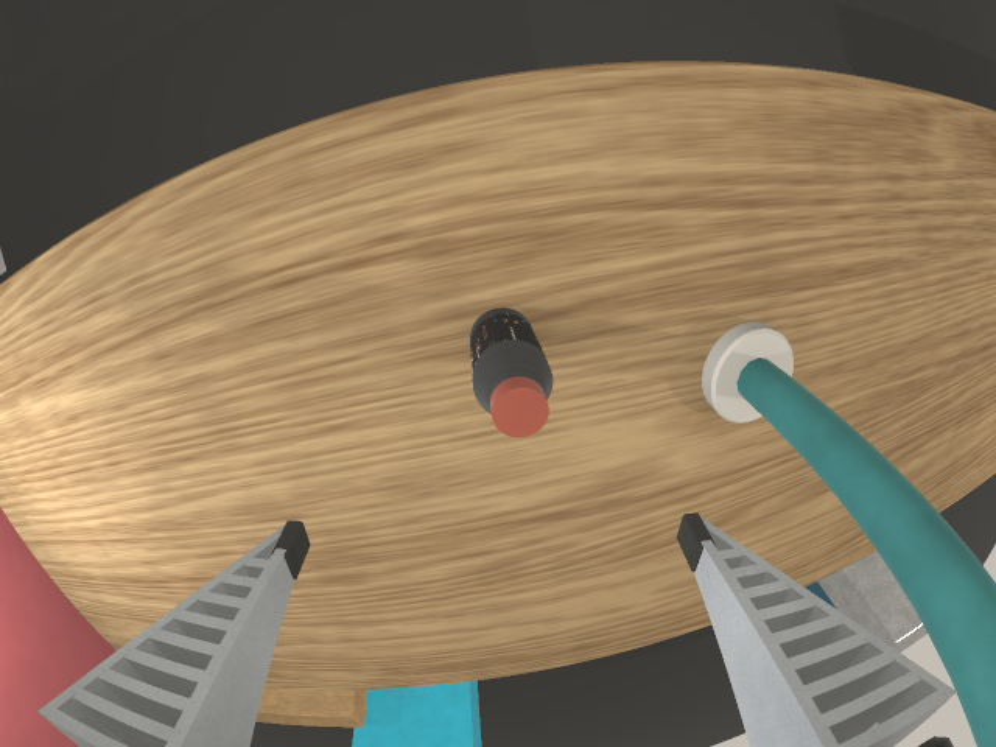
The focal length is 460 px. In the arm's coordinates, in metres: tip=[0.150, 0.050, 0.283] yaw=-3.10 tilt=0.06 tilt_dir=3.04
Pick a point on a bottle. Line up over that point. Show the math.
Bottle: pixel (509, 372)
Where the gripper would land: (470, 300)
Error right in the picture: about 0.017 m
Error up in the picture: about -0.015 m
Picture right, in the arm's axes = (cos(yaw), sin(yaw)) = (cos(-3.10), sin(-3.10)) = (-0.999, -0.042)
Picture up, in the arm's axes = (-sin(yaw), cos(yaw)) = (0.042, -0.999)
Move = error right * picture right + error up * picture up = 0.017 * (-0.999, -0.042) + (-0.015) * (0.042, -0.999) = (-0.018, 0.014) m
Target = tip + move = (0.150, 0.050) + (-0.018, 0.014) = (0.132, 0.064) m
Distance to move = sqrt((-0.018)^2 + 0.014^2) = 0.023 m
Lined up already (within 0.02 m)? 0.023 >= 0.02, so no
